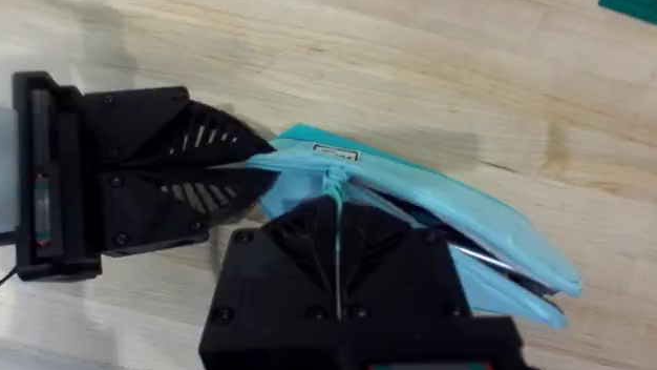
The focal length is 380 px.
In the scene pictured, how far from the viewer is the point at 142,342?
1.003 ft

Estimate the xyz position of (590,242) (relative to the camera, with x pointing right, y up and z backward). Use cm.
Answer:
(21.3, -4.6, -30.9)

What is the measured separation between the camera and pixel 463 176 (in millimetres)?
307

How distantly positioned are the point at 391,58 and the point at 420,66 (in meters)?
0.024

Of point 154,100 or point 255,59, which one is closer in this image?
point 154,100

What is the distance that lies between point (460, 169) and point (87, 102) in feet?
0.839

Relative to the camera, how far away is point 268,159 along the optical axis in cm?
23.5

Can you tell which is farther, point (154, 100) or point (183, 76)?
point (183, 76)

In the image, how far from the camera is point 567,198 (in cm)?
30.8

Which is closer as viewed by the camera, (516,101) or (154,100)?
(154,100)

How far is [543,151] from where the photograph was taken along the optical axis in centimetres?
30.7

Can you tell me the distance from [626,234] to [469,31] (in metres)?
0.209

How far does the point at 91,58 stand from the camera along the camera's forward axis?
0.303 m

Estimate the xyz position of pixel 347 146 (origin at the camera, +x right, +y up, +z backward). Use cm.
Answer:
(1.5, 2.9, -28.8)

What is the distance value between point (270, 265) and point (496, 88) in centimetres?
24.7

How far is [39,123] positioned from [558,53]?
0.354 meters

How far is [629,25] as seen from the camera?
307mm

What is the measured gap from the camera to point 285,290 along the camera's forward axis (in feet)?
0.460

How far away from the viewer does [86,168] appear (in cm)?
19.0

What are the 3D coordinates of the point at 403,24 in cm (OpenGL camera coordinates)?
(6.0, 12.9, -30.5)

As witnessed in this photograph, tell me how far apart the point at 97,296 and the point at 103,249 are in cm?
15.1
